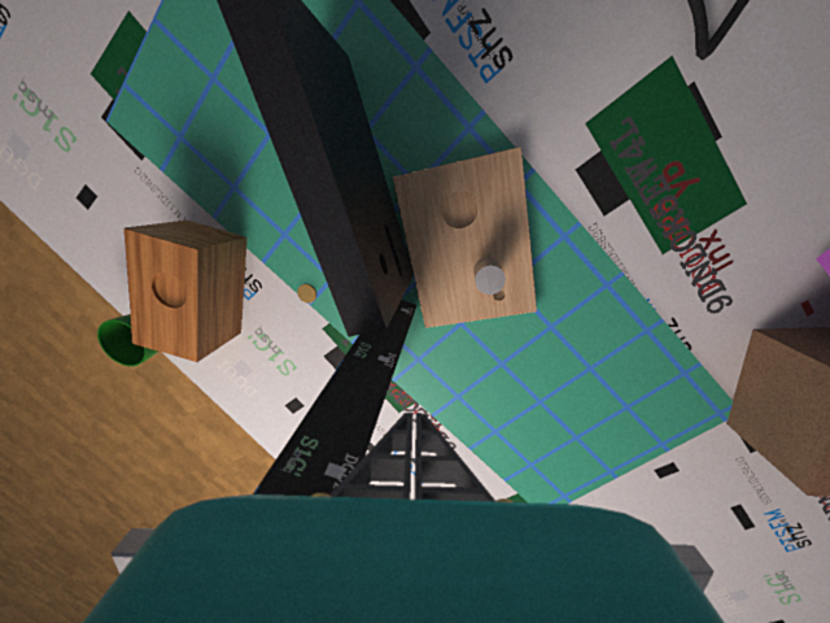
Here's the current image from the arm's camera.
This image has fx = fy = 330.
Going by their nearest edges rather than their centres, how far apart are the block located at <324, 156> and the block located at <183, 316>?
118 millimeters.
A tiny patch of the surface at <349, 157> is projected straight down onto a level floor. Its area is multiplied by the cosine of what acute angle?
90°.
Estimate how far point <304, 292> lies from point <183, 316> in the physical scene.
98 millimeters.
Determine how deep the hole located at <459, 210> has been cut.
6 millimeters.
